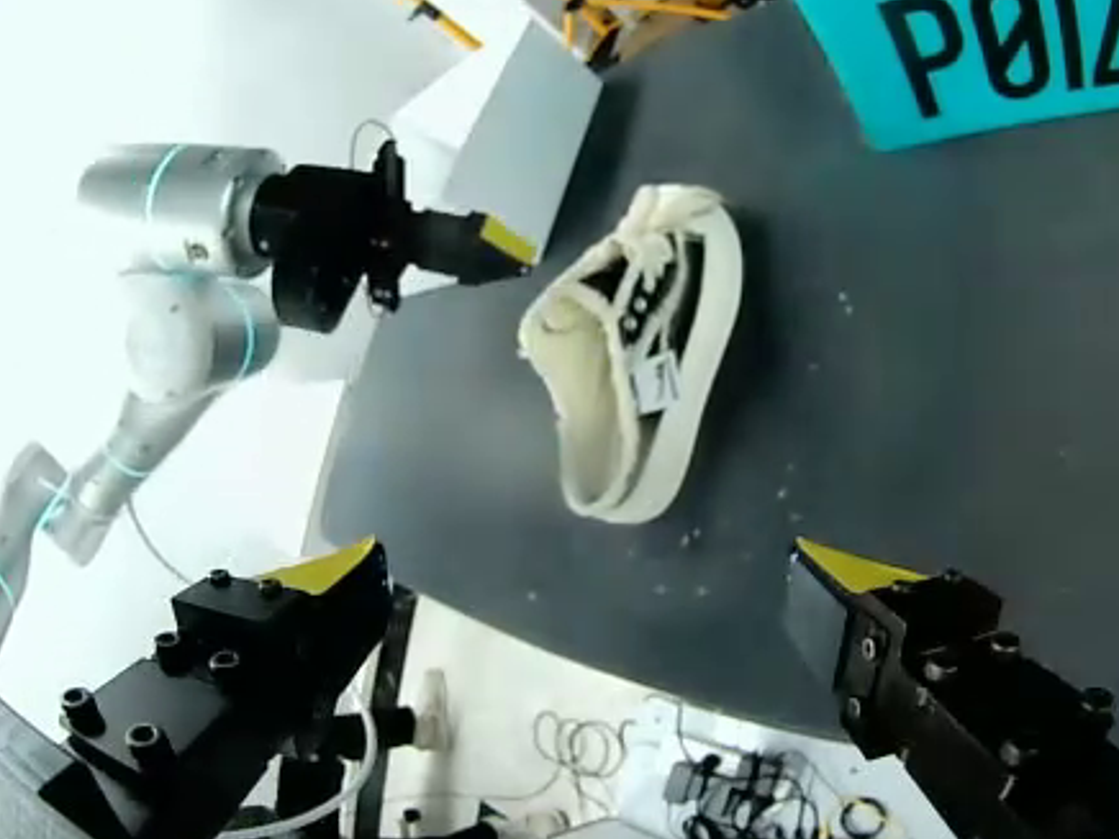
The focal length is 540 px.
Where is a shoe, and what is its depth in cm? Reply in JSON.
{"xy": [624, 337], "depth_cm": 33.6}
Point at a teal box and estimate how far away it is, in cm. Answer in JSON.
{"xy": [956, 21], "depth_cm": 21.9}
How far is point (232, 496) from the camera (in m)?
1.313
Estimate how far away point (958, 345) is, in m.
0.264
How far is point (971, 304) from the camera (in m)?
0.265
